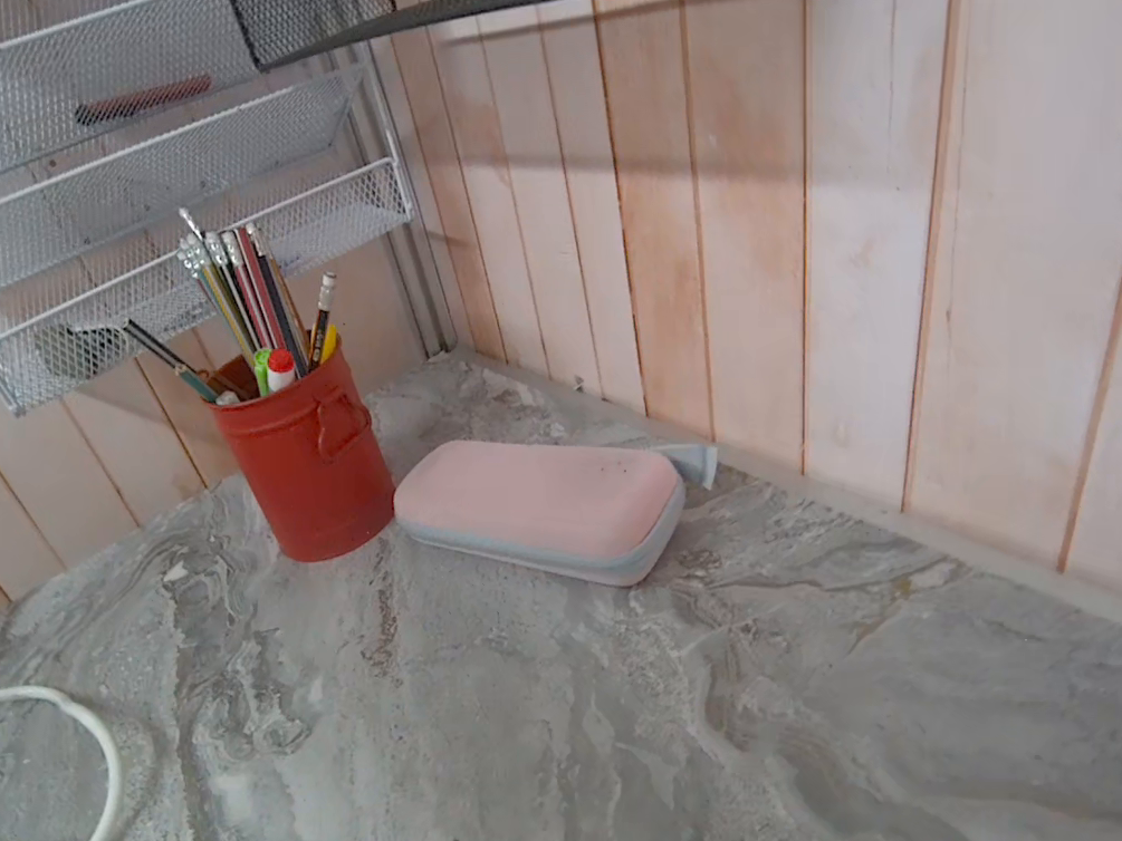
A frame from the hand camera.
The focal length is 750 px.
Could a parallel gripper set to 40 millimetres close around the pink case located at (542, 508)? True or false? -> False
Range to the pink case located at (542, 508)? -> Around 416 millimetres
